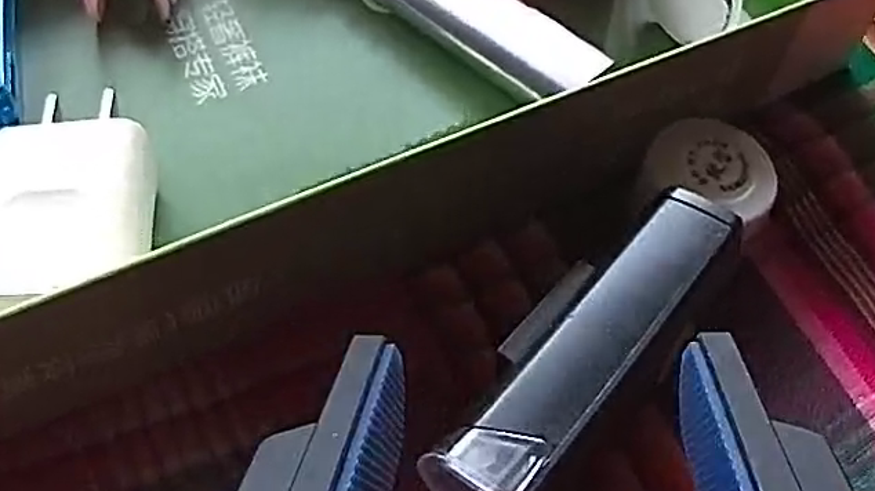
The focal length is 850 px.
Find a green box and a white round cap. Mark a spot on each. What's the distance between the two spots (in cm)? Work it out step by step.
Green box: at (289, 264), depth ≈ 13.2 cm
White round cap: at (711, 167), depth ≈ 16.1 cm
Gap across the image ≈ 7.5 cm
Depth gap = 16.1 - 13.2 = 2.9 cm
Total distance = sqrt(gap across the image^2 + depth gap^2) = sqrt(7.5^2 + 2.9^2) = 8.0 cm
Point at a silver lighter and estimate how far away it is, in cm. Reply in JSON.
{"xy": [468, 14], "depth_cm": 18.9}
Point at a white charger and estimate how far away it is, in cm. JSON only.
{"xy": [60, 188], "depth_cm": 13.2}
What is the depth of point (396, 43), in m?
0.19
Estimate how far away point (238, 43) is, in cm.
18.7
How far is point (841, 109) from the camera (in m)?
0.20
